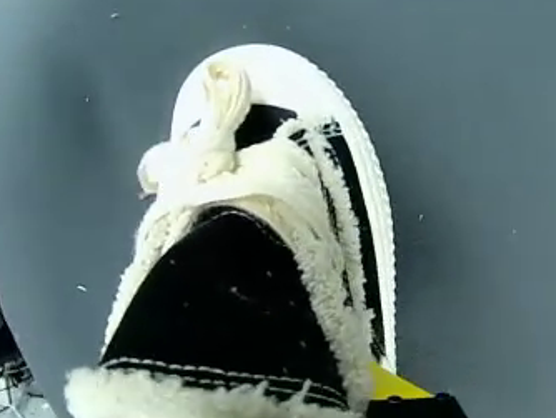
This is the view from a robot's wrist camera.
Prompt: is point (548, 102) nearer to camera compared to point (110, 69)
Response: yep

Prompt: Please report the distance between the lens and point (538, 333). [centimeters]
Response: 15.7 cm, roughly.

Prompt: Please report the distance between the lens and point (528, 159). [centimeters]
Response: Close to 16.6 cm.

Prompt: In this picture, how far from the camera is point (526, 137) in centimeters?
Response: It's roughly 16.7 cm from the lens.

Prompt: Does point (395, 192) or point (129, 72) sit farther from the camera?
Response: It's point (129, 72).

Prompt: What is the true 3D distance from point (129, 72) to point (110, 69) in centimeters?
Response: Estimated: 2.0 cm.

